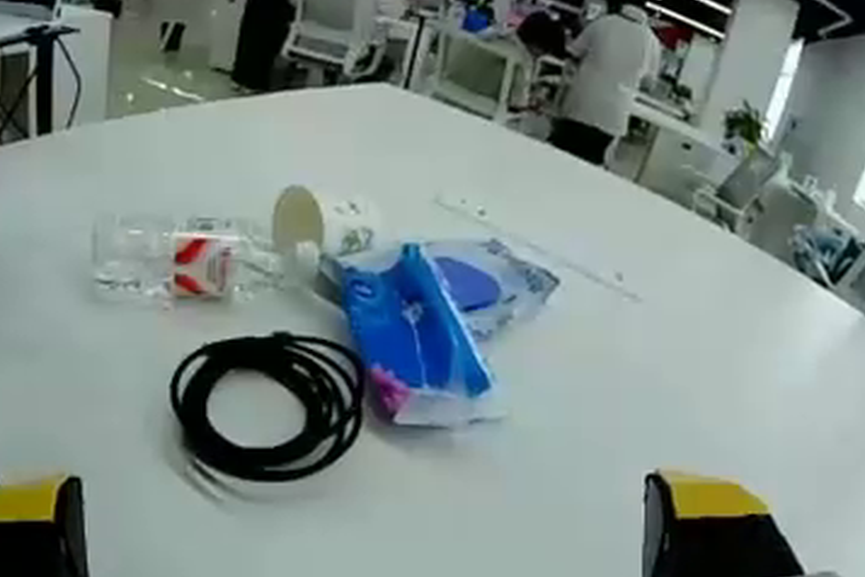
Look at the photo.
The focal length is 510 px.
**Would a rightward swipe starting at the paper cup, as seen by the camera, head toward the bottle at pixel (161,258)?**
No

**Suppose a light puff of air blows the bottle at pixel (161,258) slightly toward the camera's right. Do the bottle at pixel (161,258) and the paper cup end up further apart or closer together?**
Closer together

